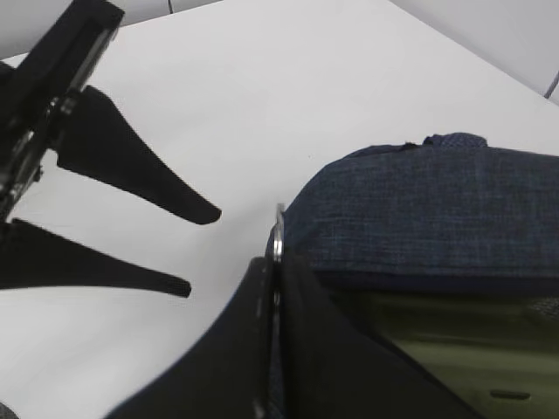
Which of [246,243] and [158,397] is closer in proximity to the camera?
[158,397]

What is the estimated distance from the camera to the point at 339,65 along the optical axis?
544 mm

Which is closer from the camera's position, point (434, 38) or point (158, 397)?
point (158, 397)

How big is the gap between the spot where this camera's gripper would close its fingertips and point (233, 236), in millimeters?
258

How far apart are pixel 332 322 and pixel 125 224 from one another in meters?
0.335

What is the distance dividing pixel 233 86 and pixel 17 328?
0.330 metres

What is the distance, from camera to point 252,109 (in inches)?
19.17

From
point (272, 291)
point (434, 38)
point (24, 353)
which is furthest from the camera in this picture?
point (434, 38)

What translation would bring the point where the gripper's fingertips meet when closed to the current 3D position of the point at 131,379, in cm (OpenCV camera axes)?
(-10.3, 10.3, 17.8)

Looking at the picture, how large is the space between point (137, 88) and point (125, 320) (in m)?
0.290

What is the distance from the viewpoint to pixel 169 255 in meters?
0.363

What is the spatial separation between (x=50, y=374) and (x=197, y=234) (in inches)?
5.78

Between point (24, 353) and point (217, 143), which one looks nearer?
point (24, 353)

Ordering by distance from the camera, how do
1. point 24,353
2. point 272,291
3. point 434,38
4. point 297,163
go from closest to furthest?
point 272,291 < point 24,353 < point 297,163 < point 434,38

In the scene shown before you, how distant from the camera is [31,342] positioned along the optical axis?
31.5cm

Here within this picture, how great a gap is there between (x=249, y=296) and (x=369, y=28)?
1.923ft

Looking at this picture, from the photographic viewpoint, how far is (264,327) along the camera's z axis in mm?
81

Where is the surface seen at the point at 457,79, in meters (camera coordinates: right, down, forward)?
(0.213, -0.138, 0.524)

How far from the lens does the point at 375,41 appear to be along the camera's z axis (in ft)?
1.909

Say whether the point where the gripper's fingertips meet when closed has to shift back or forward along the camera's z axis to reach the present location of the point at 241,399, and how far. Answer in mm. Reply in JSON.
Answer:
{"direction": "back", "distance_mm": 62}

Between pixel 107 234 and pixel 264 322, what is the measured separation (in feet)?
1.079

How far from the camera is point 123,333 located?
0.320 m

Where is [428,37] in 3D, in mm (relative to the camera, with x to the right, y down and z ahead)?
(200, -212, 587)

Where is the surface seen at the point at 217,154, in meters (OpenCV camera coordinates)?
(-0.065, -0.041, 0.440)

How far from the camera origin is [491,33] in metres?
0.519

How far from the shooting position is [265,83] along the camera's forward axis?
51.9 centimetres

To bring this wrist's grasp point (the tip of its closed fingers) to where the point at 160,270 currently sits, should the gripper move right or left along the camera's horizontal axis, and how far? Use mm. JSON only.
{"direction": "left", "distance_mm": 99}
